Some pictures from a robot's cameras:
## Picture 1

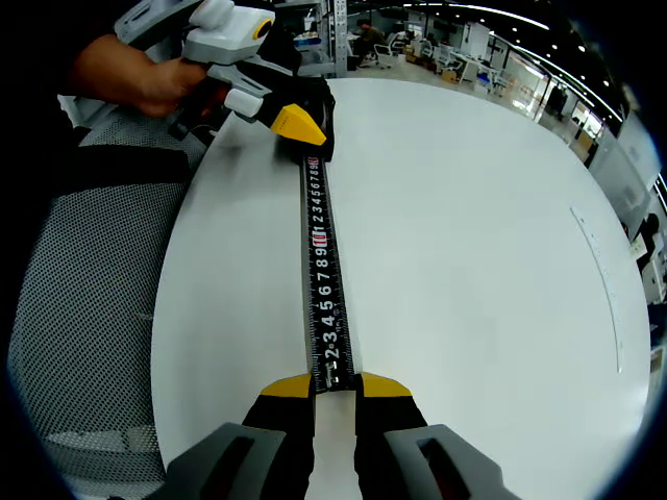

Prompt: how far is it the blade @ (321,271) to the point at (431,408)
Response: Approximately 11.9 cm

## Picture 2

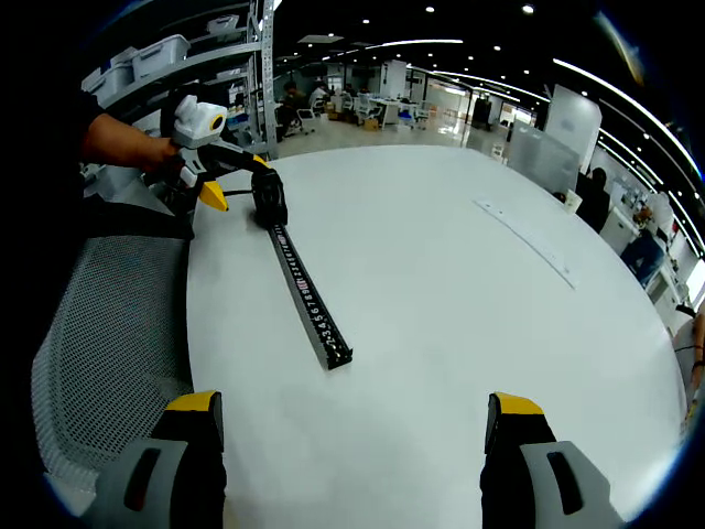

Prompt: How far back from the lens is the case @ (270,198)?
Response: Approximately 33.5 cm

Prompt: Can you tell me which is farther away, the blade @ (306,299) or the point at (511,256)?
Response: The point at (511,256)

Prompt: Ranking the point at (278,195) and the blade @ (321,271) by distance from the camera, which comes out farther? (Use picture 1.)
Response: The point at (278,195)

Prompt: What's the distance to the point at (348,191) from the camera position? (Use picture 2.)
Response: Approximately 42.4 cm

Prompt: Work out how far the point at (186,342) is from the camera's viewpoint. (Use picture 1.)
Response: Approximately 13.4 cm

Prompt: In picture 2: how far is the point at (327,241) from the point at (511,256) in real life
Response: Approximately 29.8 cm

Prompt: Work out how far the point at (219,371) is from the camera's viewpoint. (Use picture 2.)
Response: Approximately 19.1 cm

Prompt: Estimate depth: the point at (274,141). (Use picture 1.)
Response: Approximately 23.4 cm

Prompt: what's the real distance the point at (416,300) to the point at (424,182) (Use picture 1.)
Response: Approximately 12.0 cm

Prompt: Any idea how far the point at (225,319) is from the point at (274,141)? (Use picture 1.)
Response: Approximately 21.3 cm

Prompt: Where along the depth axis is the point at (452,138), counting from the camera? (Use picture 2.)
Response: Approximately 378.8 cm

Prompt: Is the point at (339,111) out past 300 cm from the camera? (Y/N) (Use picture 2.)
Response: Y

